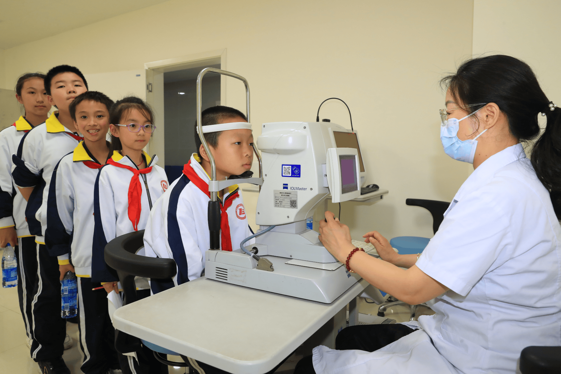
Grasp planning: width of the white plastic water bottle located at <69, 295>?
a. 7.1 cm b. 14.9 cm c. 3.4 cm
a.
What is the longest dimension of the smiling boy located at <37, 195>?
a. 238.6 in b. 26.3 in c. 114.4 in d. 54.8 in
d.
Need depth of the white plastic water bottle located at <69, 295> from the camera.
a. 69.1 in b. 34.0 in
a.
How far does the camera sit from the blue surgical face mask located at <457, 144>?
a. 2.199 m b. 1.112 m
b.
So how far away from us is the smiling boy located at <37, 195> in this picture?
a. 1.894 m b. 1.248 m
a.
